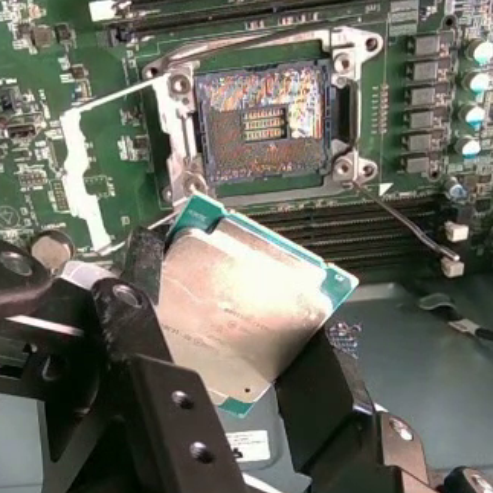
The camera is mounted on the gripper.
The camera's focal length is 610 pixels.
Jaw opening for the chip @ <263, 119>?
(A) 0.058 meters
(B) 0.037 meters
(A) 0.058 meters
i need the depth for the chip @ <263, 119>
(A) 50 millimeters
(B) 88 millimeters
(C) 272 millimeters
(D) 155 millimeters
(C) 272 millimeters
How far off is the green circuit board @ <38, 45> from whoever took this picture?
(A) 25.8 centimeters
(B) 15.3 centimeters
(A) 25.8 centimeters
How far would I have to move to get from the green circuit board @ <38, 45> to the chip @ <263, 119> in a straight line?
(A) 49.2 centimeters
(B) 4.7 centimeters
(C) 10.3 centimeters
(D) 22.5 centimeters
(C) 10.3 centimeters
